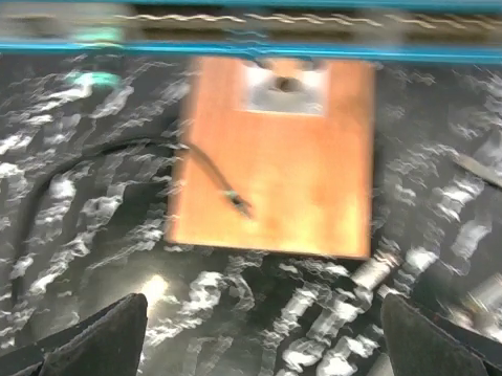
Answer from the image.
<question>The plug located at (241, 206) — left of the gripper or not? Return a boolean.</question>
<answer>true</answer>
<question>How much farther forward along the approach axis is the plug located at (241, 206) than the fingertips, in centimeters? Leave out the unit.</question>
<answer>26.6</answer>
